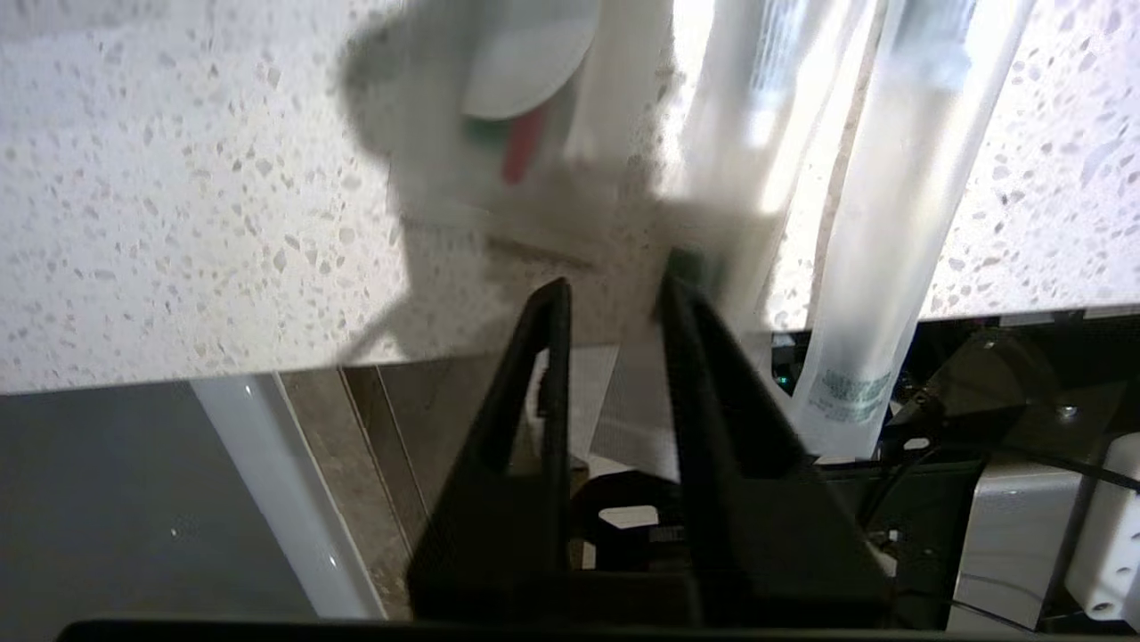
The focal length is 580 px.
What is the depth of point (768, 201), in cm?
18.0
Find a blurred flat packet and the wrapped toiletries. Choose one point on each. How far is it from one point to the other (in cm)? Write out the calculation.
Blurred flat packet: pixel (526, 135), depth ≈ 17.7 cm
Wrapped toiletries: pixel (891, 224), depth ≈ 17.2 cm
Difference across the image ≈ 11.2 cm
Depth difference = 17.7 - 17.2 = 0.5 cm
Total distance = sqrt(difference across the image^2 + depth difference^2) = sqrt(11.2^2 + 0.5^2) = 11.2 cm
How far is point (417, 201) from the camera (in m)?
0.191
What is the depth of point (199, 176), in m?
0.193
